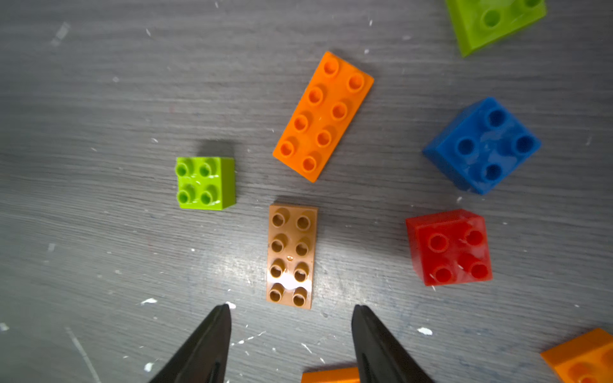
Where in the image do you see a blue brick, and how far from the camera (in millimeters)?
[482,146], 101 millimeters

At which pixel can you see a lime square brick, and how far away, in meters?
(205, 182), 0.138 meters

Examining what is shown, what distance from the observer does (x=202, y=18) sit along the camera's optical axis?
14.3 centimetres

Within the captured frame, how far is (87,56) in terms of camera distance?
0.168 metres

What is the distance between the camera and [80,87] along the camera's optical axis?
17.3cm

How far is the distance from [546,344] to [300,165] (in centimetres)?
16.8

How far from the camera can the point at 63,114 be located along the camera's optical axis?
0.181m

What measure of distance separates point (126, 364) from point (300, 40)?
0.294 m

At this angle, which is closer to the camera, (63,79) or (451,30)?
(451,30)

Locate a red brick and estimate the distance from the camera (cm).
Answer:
(449,247), 10.8 cm

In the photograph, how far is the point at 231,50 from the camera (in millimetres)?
142

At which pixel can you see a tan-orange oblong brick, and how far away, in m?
(290, 255), 0.138 m

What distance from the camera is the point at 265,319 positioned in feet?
0.526

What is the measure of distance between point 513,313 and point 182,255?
22.1cm

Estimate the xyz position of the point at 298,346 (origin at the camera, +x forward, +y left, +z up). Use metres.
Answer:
(0.157, 0.000, -0.105)

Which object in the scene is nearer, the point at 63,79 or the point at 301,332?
the point at 301,332

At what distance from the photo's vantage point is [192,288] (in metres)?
0.172

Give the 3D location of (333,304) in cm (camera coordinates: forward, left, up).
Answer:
(14.7, -2.4, -7.2)

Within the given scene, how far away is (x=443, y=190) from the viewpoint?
12.3 centimetres

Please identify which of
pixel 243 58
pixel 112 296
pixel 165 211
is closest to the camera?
pixel 243 58

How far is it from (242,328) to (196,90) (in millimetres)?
168
